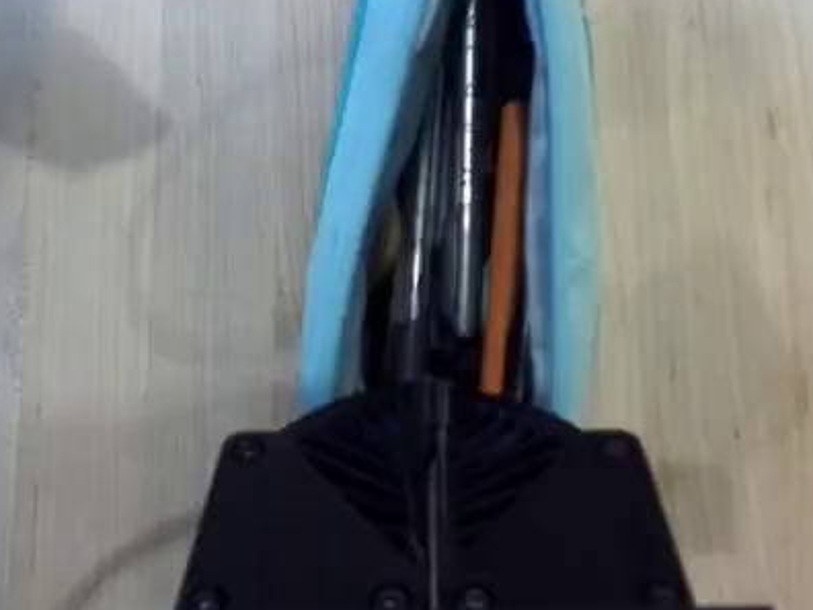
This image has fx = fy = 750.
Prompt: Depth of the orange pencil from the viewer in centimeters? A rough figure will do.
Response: Along the camera's viewing axis, the orange pencil is 24cm out.

